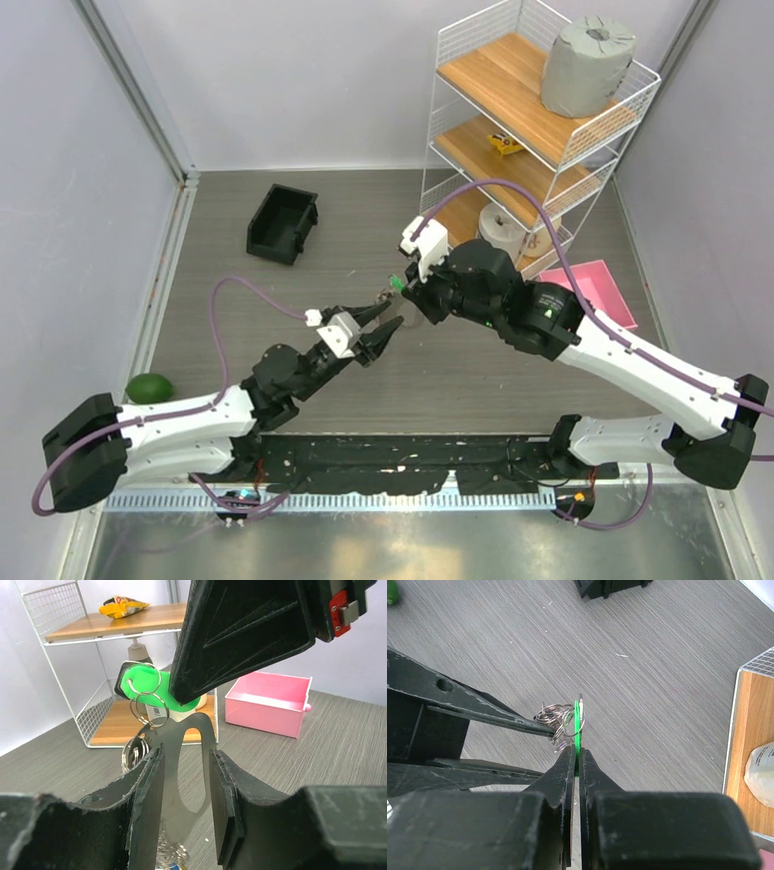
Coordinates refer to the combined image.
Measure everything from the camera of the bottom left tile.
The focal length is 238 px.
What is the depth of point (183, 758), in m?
0.492
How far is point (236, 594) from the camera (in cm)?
10.9
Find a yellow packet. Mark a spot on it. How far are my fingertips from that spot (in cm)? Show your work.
Where the fingertips would meet: at (188, 755), depth ≈ 14.9 cm
Yellow packet: at (124, 605), depth ≈ 43.7 cm
Forward = object depth − fingertip depth = 43.7 − 14.9 = 28.8 cm
Right of the fingertips ≈ -12.6 cm
Down from the fingertips ≈ -24.2 cm
Straight-line distance = √(forward² + right² + down²) = √(28.8² + (-12.6)² + (-24.2)²) = 39.7 cm
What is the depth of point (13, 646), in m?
0.534
